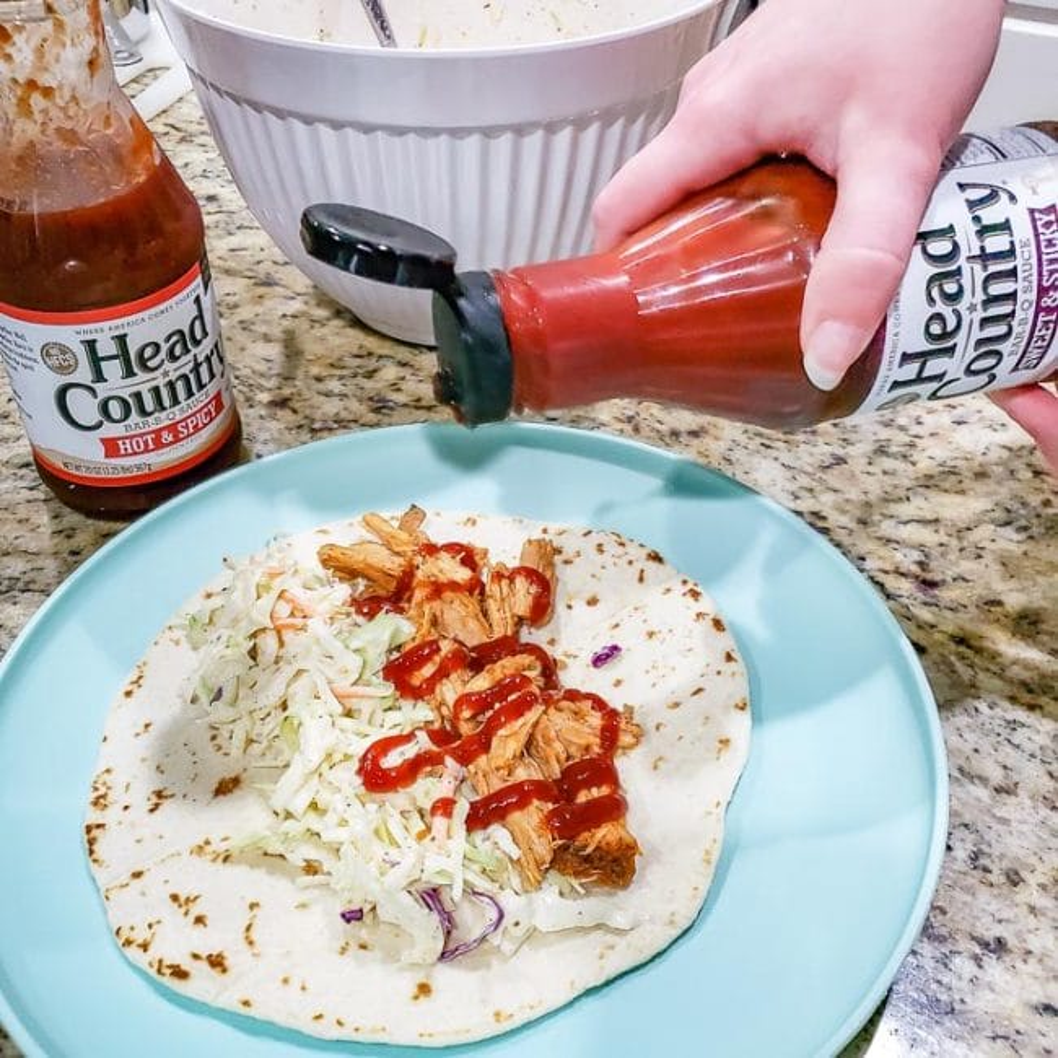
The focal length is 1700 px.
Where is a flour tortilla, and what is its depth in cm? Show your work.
Pixel: (305, 928)
Opposite edges: (114, 928), (744, 703)
Apparent size = √((744 − 114)² + (928 − 703)²) = 669 px
Actual size ≈ 19.0 cm
Depth = focal length × actual size / apparent size = 1700 × 19.0 / 669 = 48.3 cm
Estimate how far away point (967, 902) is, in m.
0.472
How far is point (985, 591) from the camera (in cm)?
55.8
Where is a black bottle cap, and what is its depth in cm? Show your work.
Pixel: (453, 300)
Opposite edges: (336, 204), (511, 402)
Apparent size = √((511 − 336)² + (402 − 204)²) = 264 px
Actual size ≈ 6.5 cm
Depth = focal length × actual size / apparent size = 1700 × 6.5 / 264 = 41.9 cm
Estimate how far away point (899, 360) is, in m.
0.442
